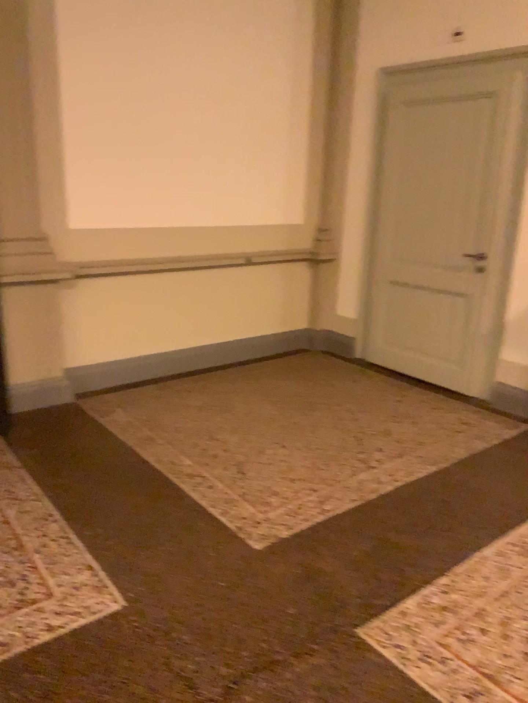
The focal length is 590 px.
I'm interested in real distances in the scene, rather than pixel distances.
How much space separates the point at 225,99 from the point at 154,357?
200 cm

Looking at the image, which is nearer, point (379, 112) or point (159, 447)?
point (159, 447)

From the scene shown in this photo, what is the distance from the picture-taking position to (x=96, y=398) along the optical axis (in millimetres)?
3971

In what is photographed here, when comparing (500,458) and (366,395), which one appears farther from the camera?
(366,395)

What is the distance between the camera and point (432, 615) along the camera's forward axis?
2.04 metres

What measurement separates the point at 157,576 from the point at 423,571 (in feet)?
3.36

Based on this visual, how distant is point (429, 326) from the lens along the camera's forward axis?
4.32m

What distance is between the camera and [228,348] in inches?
190

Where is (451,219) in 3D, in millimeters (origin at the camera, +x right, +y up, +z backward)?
(1297, 857, -4039)

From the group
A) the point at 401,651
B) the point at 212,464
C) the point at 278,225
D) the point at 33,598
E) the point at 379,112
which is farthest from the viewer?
the point at 278,225

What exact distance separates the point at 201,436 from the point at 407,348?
189 cm

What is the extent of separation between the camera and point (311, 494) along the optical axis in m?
2.81

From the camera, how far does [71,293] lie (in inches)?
155

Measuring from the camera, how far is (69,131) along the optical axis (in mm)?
3676

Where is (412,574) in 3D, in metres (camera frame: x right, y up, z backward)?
(0.58, -0.89, -2.26)

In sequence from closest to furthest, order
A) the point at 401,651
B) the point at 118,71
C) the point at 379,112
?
the point at 401,651 < the point at 118,71 < the point at 379,112

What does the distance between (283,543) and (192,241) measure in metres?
2.66

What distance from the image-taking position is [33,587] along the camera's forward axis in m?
2.10

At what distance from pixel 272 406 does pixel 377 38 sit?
2863mm

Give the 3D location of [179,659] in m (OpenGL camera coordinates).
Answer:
(-0.26, -0.97, -1.81)

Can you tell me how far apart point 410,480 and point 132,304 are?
2.35 meters

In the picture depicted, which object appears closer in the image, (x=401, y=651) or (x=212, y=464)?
(x=401, y=651)

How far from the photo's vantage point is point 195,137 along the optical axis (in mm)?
4273
